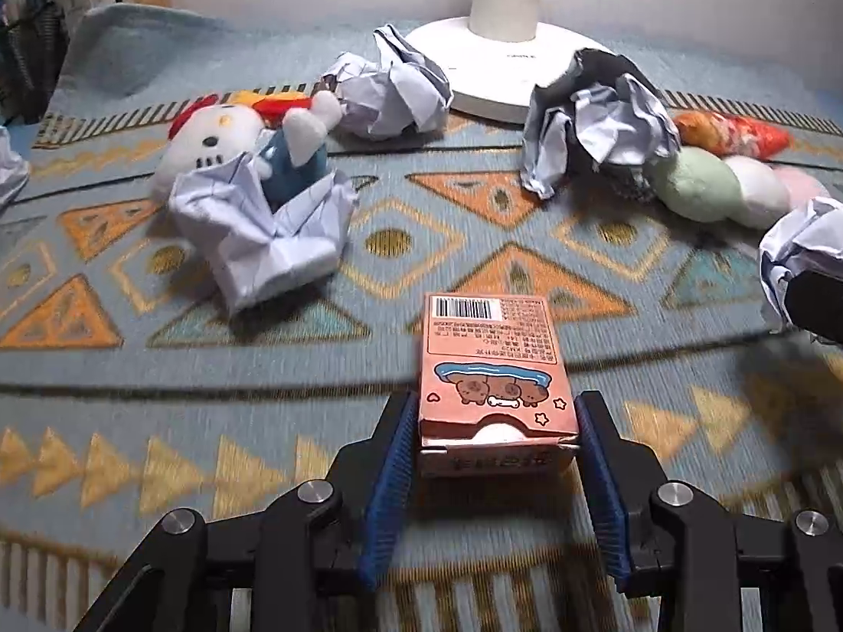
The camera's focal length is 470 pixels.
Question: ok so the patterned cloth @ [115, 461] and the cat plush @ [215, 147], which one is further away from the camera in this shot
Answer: the cat plush

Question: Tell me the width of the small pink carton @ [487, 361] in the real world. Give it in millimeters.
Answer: about 40 mm

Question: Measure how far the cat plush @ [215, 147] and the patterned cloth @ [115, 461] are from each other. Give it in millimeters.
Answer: about 124 mm

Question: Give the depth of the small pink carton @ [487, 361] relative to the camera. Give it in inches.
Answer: about 5 in

